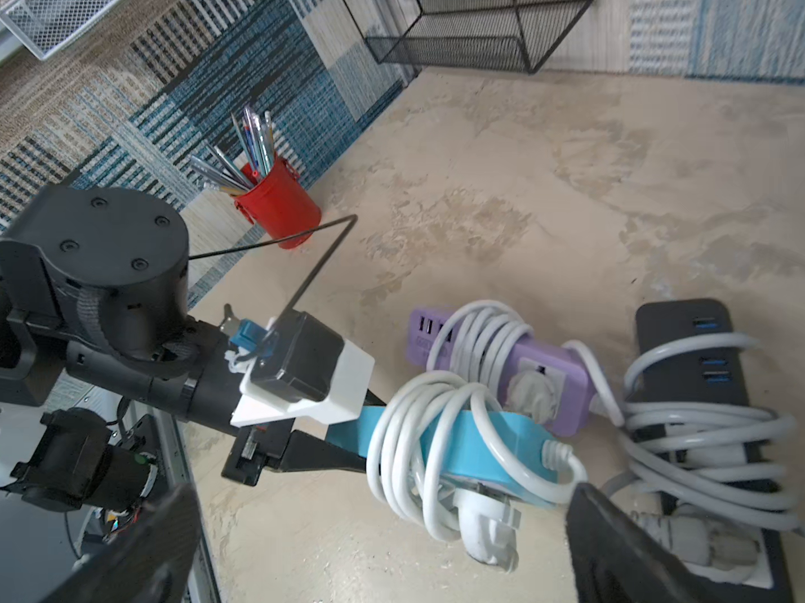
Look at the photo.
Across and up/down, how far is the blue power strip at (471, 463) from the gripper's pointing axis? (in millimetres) In the gripper frame, pointing the fingers straight at the blue power strip at (471, 463) calls for a shift of 43 millimetres right and 69 millimetres down.
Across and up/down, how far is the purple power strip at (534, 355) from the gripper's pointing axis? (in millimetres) The gripper should go 107 millimetres right and 73 millimetres down.
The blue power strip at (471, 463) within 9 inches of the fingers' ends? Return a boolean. True
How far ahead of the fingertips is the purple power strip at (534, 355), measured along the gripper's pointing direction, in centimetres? Approx. 16.8 centimetres.
